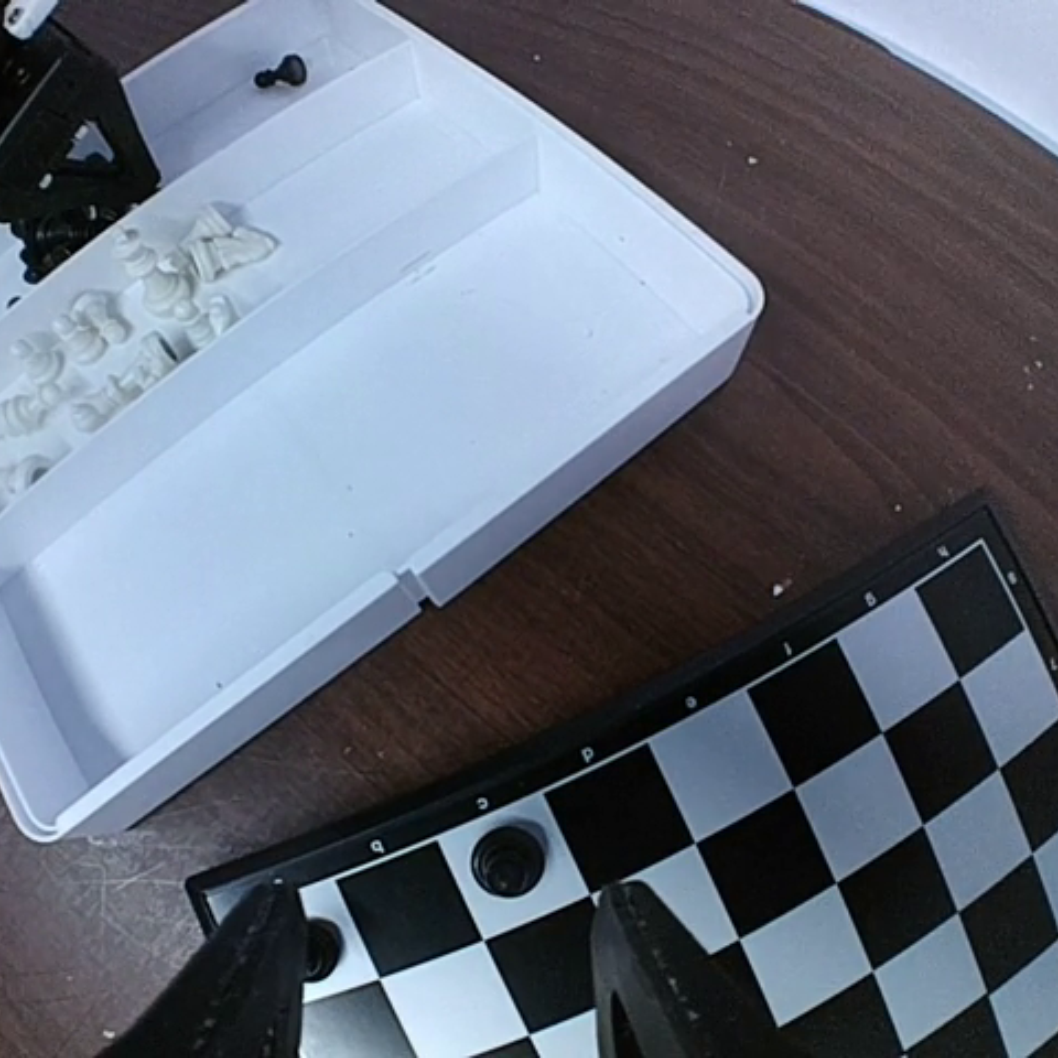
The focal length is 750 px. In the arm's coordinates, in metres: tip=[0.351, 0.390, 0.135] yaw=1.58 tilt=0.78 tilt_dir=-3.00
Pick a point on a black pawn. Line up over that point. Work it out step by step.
Black pawn: pixel (505, 860)
Where the gripper would land: (499, 857)
Error right in the image ≈ 0.002 m
Error up in the image ≈ -0.001 m
Image right, in the arm's axes = (cos(yaw), sin(yaw)) = (cos(1.58), sin(1.58)) = (-0.009, 1.000)
Image up, in the arm's axes = (-sin(yaw), cos(yaw)) = (-1.000, -0.009)
Move = error right × image right + error up × image up = 0.002 × (-0.009, 1.000) + (-0.001) × (-1.000, -0.009) = (0.001, 0.002) m
Goal = tip + move = (0.351, 0.390) + (0.001, 0.002) = (0.352, 0.392) m
Length of the move = √(0.001² + 0.002²) = 0.002 m
Lined up already (within 0.02 m)? 0.002 < 0.02, so yes
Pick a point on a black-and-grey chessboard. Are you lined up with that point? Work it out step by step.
Black-and-grey chessboard: pixel (869, 803)
Where the gripper would land: (499, 857)
Error right in the image ≈ 0.106 m
Error up in the image ≈ 0.004 m
Image right, in the arm's axes = (cos(yaw), sin(yaw)) = (cos(1.58), sin(1.58)) = (-0.009, 1.000)
Image up, in the arm's axes = (-sin(yaw), cos(yaw)) = (-1.000, -0.009)
Move = error right × image right + error up × image up = 0.106 × (-0.009, 1.000) + 0.004 × (-1.000, -0.009) = (-0.005, 0.106) m
Goal = tip + move = (0.351, 0.390) + (-0.005, 0.106) = (0.346, 0.496) m
Length of the move = √((-0.005)² + 0.106²) = 0.106 m
Lined up (within 0.02 m)? 0.106 ≥ 0.02, so no
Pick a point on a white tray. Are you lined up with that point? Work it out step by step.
White tray: pixel (481, 314)
Where the gripper would land: (499, 857)
Error right in the image ≈ 0.000 m
Error up in the image ≈ 0.176 m
Image right, in the arm's axes = (cos(yaw), sin(yaw)) = (cos(1.58), sin(1.58)) = (-0.009, 1.000)
Image up, in the arm's axes = (-sin(yaw), cos(yaw)) = (-1.000, -0.009)
Move = error right × image right + error up × image up = 0.000 × (-0.009, 1.000) + 0.176 × (-1.000, -0.009) = (-0.176, -0.002) m
Goal = tip + move = (0.351, 0.390) + (-0.176, -0.002) = (0.175, 0.388) m
Length of the move = √((-0.176)² + (-0.002)²) = 0.176 m
Lined up (within 0.02 m)? 0.176 ≥ 0.02, so no
